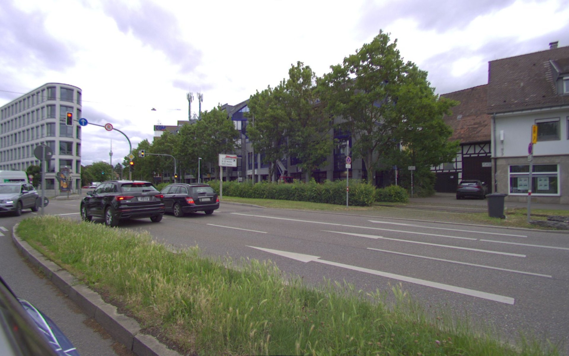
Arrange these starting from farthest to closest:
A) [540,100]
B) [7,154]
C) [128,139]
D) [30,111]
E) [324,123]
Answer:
[7,154]
[30,111]
[324,123]
[128,139]
[540,100]

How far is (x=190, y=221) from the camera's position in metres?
11.2

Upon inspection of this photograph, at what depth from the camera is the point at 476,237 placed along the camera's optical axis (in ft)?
26.4

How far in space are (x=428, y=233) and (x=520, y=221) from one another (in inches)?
197

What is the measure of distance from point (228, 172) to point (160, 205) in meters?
45.4

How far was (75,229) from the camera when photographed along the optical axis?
7991 millimetres

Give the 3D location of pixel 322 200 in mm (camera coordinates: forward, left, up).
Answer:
(20782, -3011, -1630)

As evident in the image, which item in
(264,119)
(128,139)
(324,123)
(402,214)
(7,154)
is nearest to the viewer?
(402,214)

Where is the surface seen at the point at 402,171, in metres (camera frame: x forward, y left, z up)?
(30.46, -12.62, 0.54)

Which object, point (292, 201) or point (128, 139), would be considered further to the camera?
point (128, 139)

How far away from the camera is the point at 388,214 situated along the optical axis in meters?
13.9

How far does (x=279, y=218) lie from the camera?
12.3 meters

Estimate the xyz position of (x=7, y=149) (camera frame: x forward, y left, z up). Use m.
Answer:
(70.53, 65.01, 6.34)

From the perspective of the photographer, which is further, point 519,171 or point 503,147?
point 519,171

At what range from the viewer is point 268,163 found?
123ft

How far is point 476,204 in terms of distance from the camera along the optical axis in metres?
19.9

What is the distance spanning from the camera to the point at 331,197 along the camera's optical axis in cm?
2011

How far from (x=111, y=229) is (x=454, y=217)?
44.5 feet

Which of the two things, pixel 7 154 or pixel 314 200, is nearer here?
pixel 314 200

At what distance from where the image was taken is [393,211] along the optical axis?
16038 millimetres

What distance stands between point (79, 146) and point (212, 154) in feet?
109

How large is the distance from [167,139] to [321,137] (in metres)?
41.3

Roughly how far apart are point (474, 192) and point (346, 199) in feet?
38.3
